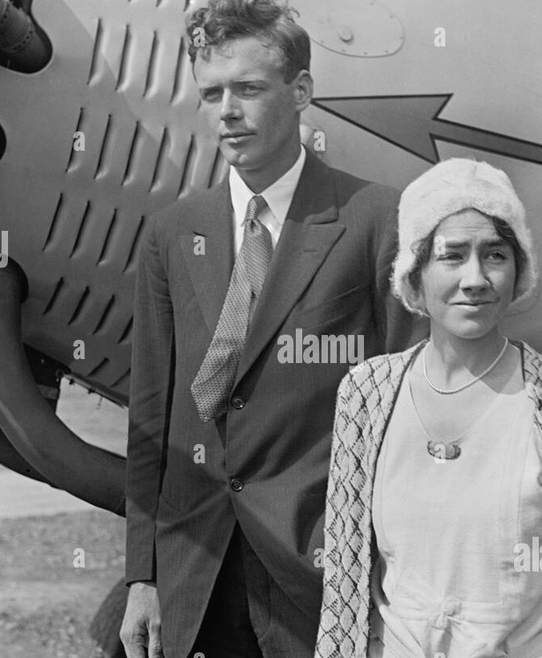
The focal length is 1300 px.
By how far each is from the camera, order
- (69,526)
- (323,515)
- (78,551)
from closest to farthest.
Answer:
(323,515) < (78,551) < (69,526)

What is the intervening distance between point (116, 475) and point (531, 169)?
1.25 m

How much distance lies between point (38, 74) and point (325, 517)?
1.19 m

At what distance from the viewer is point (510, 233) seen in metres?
2.04

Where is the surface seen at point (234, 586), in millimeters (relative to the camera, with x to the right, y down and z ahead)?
(-72, 506, 2531)

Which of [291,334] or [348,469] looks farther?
[291,334]

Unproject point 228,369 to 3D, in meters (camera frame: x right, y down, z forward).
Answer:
(-0.08, 0.08, 2.59)

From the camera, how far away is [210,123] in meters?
2.68

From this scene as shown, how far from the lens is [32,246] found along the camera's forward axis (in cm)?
297

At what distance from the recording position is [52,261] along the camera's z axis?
9.84ft

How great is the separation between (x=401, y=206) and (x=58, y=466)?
1.37 meters

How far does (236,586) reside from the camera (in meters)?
2.53

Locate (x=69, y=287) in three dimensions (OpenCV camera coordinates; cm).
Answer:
(-47, -10, 303)

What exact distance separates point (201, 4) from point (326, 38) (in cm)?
29

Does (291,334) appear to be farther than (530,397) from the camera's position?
Yes

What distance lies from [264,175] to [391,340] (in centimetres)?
46

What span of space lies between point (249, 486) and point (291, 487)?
0.08 m

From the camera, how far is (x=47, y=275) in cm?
301

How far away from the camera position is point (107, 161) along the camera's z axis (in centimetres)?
293

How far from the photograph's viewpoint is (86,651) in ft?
21.6

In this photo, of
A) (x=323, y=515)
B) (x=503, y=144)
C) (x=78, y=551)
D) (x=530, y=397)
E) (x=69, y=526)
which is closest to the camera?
(x=530, y=397)

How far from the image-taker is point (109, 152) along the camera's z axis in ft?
9.61

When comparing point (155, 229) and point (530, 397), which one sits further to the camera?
point (155, 229)
